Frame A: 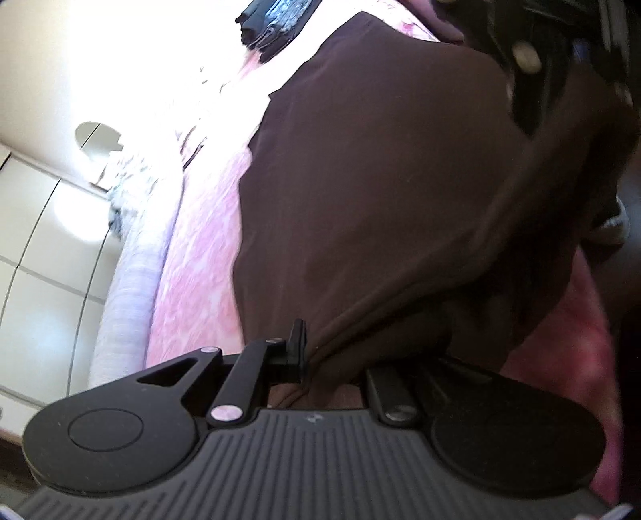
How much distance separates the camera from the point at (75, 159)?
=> 166.4 cm
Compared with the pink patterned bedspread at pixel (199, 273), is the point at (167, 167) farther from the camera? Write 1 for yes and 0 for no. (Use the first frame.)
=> 1
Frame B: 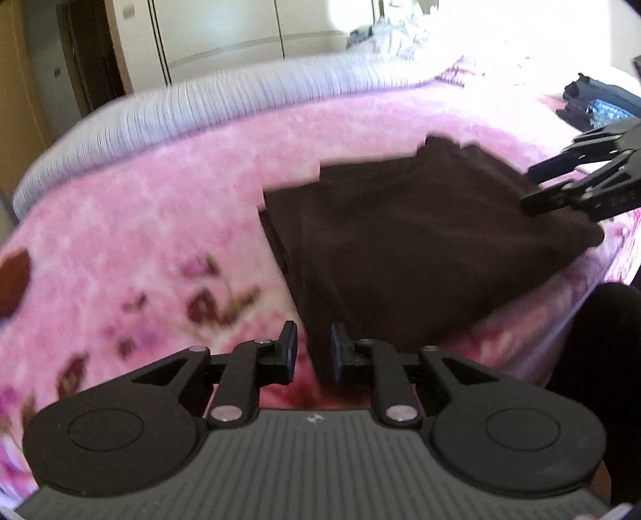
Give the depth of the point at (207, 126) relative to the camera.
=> 70.6 cm
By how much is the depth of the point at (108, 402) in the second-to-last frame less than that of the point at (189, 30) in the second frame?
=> 145.5 cm
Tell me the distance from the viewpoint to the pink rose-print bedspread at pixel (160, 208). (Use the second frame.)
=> 42.3 cm
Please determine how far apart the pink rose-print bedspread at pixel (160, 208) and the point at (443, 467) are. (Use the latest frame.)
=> 48.4 cm
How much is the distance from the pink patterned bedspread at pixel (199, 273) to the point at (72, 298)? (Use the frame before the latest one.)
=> 196.2 cm
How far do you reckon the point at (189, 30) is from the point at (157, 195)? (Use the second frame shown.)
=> 197.8 cm
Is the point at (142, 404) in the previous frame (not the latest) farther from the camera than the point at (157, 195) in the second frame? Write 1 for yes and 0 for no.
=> 0
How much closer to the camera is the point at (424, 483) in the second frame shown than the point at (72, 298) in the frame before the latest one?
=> 159.9 cm
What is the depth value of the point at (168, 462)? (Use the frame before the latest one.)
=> 4.3 cm
